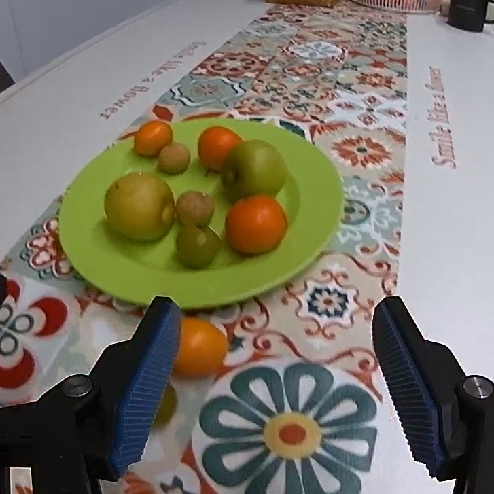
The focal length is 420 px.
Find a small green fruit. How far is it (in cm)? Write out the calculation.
Pixel: (198, 245)
Edge pixels: (175, 245), (220, 249)
Size in the image = √((220 - 175)² + (249 - 245)²) = 45 px
Physical size ≈ 3.0 cm
Depth = focal length · physical size / size in the image = 420 · 3.0 / 45 = 28.0 cm
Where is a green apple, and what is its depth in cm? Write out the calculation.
Pixel: (254, 170)
Edge pixels: (221, 174), (286, 164)
Size in the image = √((286 - 221)² + (174 - 164)²) = 66 px
Physical size ≈ 4.9 cm
Depth = focal length · physical size / size in the image = 420 · 4.9 / 66 = 31.2 cm
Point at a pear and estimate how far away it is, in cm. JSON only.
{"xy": [140, 206], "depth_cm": 26.9}
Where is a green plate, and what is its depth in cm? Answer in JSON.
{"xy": [108, 262], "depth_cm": 26.4}
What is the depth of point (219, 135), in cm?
34.2
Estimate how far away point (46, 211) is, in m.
0.329
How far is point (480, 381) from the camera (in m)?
0.077
